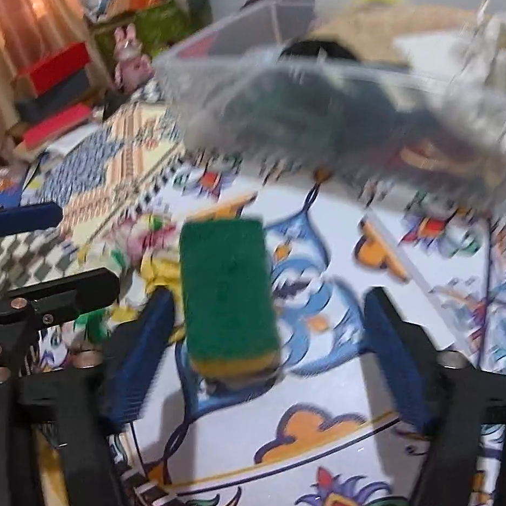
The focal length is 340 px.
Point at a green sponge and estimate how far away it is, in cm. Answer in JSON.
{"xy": [232, 339], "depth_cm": 10.7}
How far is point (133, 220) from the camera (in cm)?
20.1
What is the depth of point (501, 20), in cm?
12.1
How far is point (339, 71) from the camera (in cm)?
14.0
